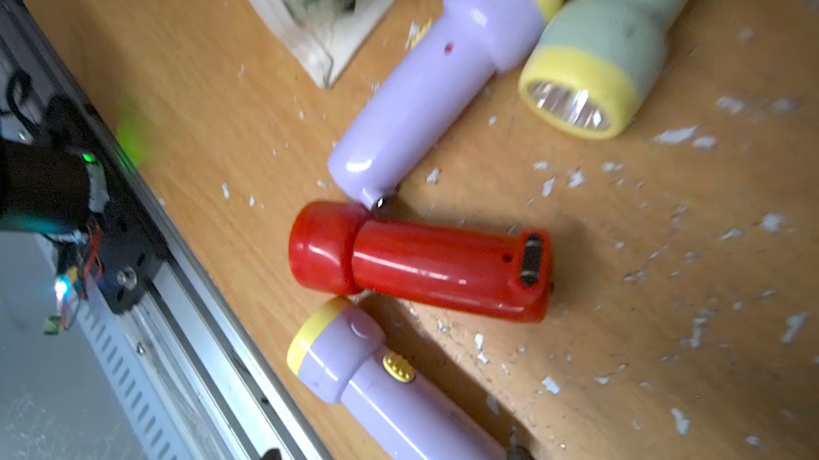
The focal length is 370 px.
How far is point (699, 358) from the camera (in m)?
0.15
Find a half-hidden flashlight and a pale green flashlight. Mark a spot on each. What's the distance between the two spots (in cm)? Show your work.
Half-hidden flashlight: at (447, 454), depth ≈ 15.8 cm
Pale green flashlight: at (591, 72), depth ≈ 12.9 cm
Difference in the image plane ≈ 14.5 cm
Depth difference = 15.8 - 12.9 = 2.9 cm
Distance = √(difference in the image plane² + depth difference²) = √(14.5² + 2.9²) = 14.8 cm
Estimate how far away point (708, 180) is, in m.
0.15
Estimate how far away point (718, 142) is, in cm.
14.6
